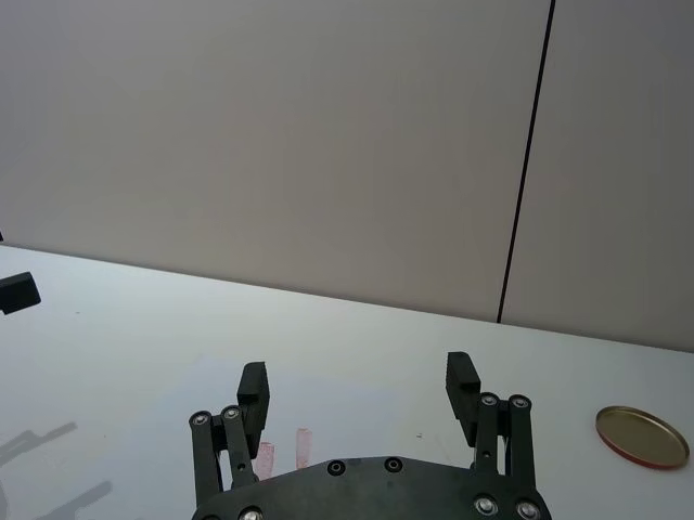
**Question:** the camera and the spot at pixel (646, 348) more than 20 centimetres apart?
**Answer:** Yes

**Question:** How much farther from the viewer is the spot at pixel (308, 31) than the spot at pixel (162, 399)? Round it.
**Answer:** Estimated 6 centimetres.

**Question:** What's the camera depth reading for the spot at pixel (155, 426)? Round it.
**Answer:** The camera is 36 centimetres from the spot at pixel (155, 426).

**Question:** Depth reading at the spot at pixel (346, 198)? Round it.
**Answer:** Maybe 51 centimetres.

